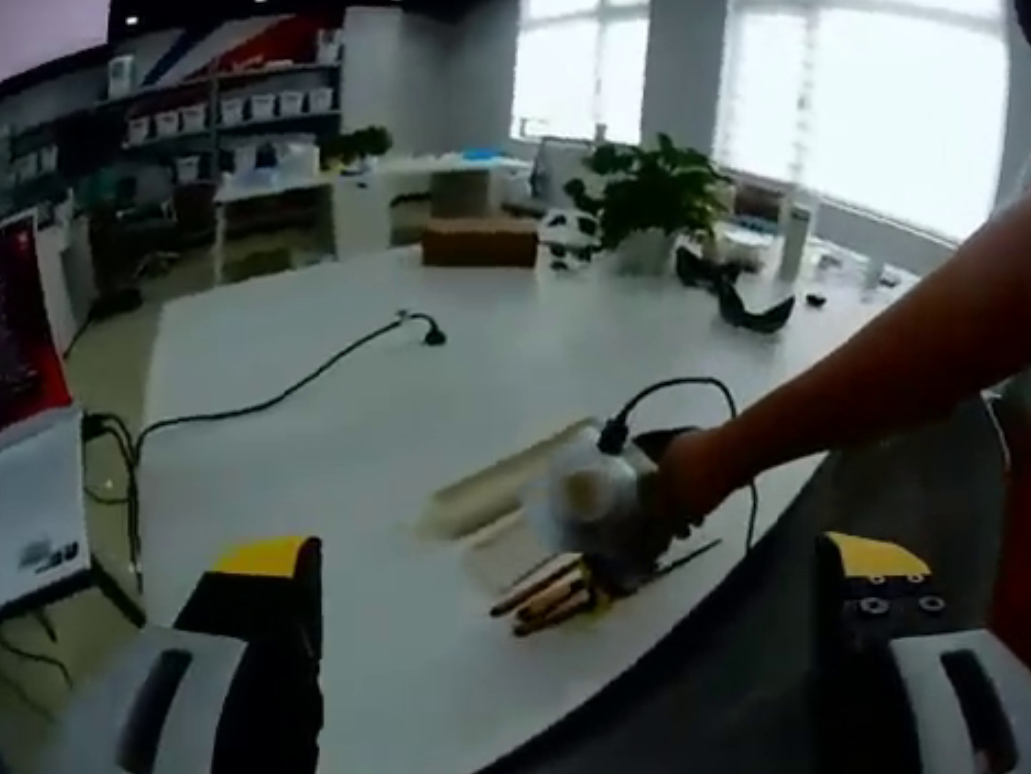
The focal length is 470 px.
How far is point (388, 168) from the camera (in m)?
3.003
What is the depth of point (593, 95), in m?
3.698
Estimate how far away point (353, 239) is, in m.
2.888
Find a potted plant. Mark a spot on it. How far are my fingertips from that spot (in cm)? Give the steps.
Where the fingertips would meet: at (576, 509), depth ≈ 12.4 cm
Potted plant: at (657, 197), depth ≈ 116.3 cm
Ahead = object depth - fingertip depth = 116.3 - 12.4 = 103.9 cm
Right of the fingertips ≈ 18.8 cm
Down from the fingertips ≈ -39.2 cm
Straight-line distance = √(ahead² + right² + down²) = √(103.9² + 18.8² + (-39.2)²) = 112.6 cm
